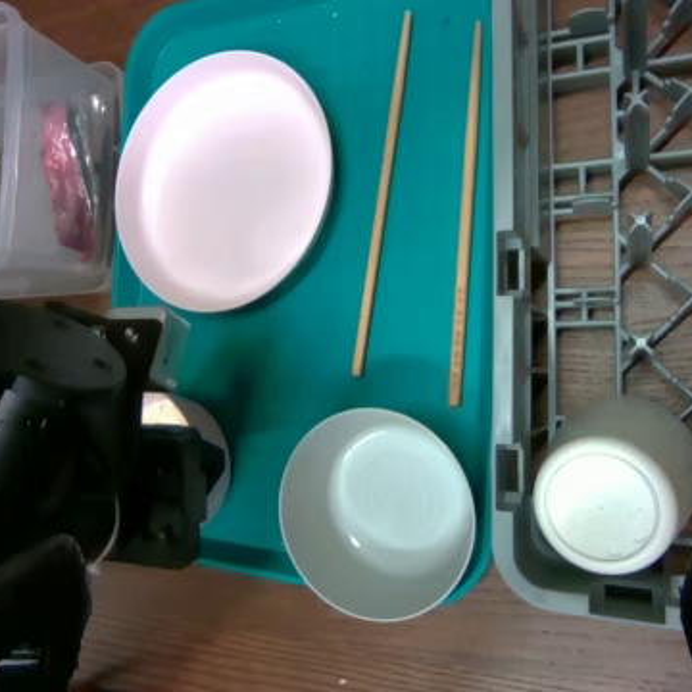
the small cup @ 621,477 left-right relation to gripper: right
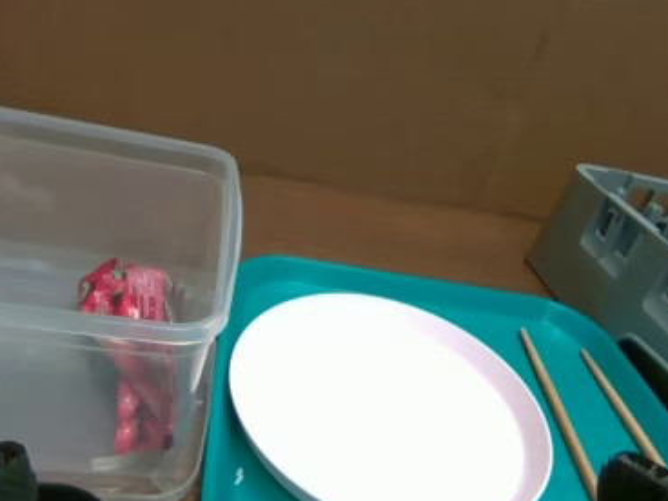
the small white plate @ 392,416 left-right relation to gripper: right
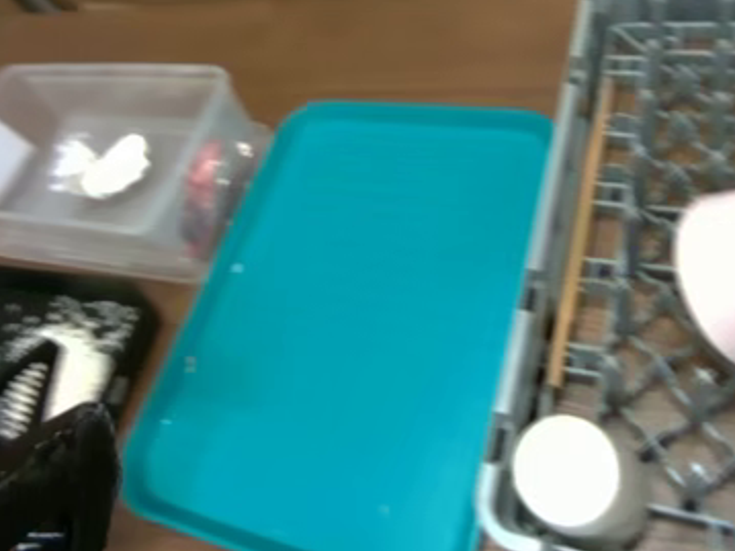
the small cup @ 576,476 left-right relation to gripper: right
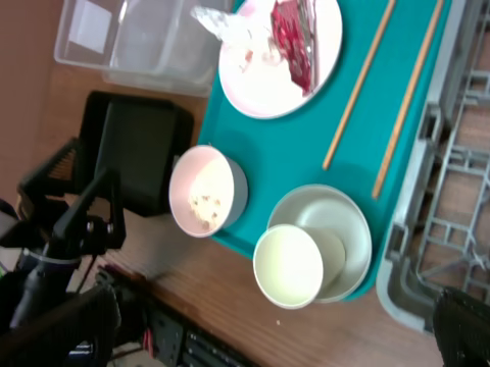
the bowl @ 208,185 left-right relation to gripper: left
